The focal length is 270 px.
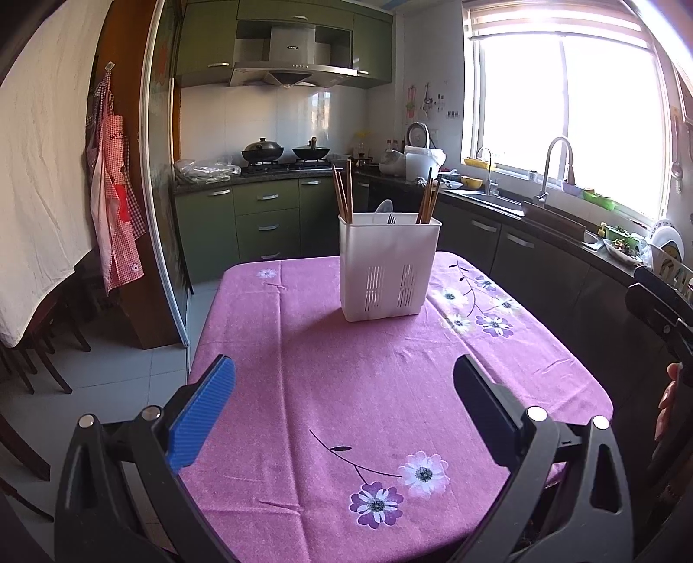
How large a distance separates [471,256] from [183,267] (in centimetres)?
181.1

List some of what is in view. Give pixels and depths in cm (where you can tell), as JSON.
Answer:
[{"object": "sink tap", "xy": [548, 162], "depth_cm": 91.4}, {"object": "pale spoon bowl", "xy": [383, 206]}, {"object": "holder stand green cabinets", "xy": [266, 221], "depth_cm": 178.9}, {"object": "pink flowered tablecloth", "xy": [355, 390], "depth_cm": 30.0}, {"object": "white slotted utensil holder", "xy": [387, 269], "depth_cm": 37.6}]

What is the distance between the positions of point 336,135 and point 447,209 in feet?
5.284

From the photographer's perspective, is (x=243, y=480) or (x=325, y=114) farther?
(x=325, y=114)

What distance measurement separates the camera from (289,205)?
1813 mm

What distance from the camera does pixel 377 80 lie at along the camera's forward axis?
5.819 ft

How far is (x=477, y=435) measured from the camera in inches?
9.18

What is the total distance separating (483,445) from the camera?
8.67 inches

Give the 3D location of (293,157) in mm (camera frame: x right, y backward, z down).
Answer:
(-430, -2100, -1099)

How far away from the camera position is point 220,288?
494mm

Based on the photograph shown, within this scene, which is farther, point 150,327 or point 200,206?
point 200,206

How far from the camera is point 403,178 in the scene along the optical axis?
155.3cm

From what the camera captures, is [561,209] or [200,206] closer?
[561,209]

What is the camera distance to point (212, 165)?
59.99 inches

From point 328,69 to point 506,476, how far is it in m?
2.221

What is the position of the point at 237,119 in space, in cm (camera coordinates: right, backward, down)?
(-87.2, -176.5, -135.4)

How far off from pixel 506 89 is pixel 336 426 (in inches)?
79.35

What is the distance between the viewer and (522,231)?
2.691ft
